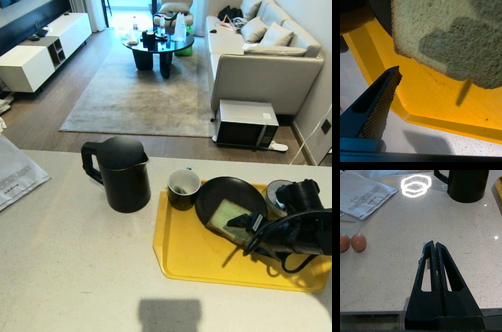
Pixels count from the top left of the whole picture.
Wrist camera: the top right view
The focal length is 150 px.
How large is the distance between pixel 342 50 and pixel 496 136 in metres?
0.348

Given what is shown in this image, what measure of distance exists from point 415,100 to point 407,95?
19mm

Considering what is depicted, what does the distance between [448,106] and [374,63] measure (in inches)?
6.03

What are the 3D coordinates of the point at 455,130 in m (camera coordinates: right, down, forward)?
(0.049, 0.072, 0.204)

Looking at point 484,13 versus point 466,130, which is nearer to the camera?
point 484,13

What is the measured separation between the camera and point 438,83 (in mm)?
201

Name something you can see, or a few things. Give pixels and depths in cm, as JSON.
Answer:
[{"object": "bread", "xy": [470, 38], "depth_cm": 10.4}]

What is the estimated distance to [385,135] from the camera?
442 millimetres

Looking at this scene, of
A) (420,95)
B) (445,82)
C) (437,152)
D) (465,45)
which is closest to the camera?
(465,45)

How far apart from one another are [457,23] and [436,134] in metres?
0.216

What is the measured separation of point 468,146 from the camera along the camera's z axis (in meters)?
0.223

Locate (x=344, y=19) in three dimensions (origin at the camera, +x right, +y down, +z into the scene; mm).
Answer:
(-93, -77, 193)

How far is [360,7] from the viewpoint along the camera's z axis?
198 millimetres

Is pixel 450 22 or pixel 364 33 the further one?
pixel 364 33

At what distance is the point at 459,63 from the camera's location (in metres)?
0.120

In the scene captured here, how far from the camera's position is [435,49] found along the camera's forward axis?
0.430 feet

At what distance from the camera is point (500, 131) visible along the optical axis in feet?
0.533

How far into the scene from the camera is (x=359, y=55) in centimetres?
26.2
